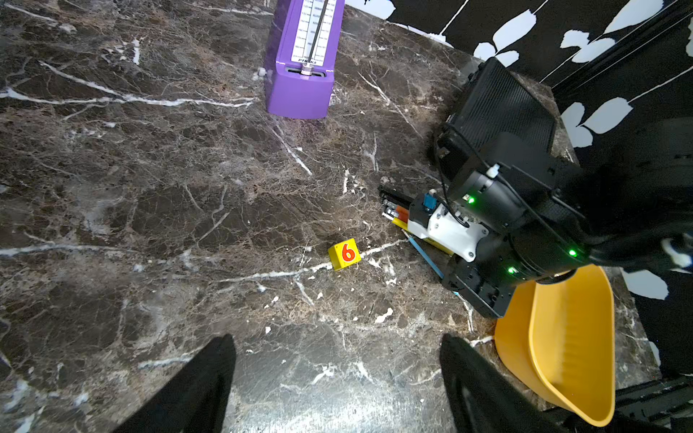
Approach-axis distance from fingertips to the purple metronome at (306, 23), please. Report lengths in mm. Along the gripper's pointing direction, the purple metronome at (306, 23) lies ahead of the fingertips by 267 mm.
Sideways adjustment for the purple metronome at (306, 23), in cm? The lateral offset of the purple metronome at (306, 23) from the gripper fingertips is 3.9 cm to the left.
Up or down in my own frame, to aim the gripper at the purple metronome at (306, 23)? In the tool frame, the vertical direction toward the purple metronome at (306, 23) is up.
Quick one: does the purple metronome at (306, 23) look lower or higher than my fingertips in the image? In the image, the purple metronome at (306, 23) appears higher than the fingertips.
